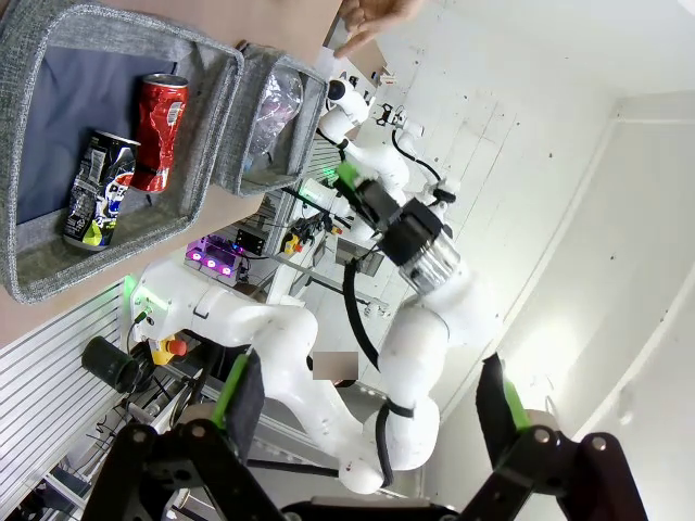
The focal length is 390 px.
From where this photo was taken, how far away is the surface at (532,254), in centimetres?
361.1 cm.

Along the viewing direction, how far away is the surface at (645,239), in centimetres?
217.9 cm.

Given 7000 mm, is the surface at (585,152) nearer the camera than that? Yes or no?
Yes.

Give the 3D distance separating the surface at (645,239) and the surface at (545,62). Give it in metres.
1.922 m.

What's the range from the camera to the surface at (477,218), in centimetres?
360.3 cm.

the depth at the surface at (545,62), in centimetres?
302.8 cm.

